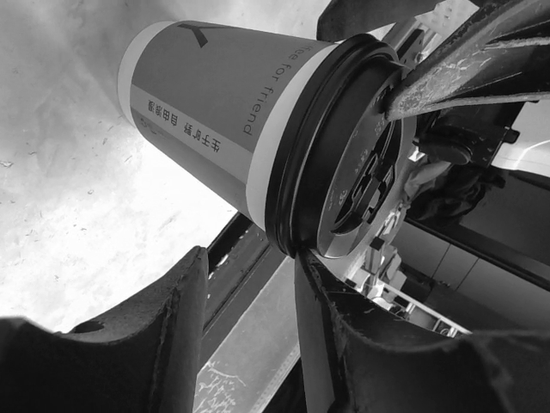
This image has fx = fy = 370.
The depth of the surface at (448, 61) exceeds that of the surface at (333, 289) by 2.7 cm.
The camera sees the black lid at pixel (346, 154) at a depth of 11.9 cm.
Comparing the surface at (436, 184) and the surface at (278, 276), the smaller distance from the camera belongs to the surface at (278, 276).
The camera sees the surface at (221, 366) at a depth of 46.2 cm.
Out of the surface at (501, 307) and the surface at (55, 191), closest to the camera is the surface at (55, 191).
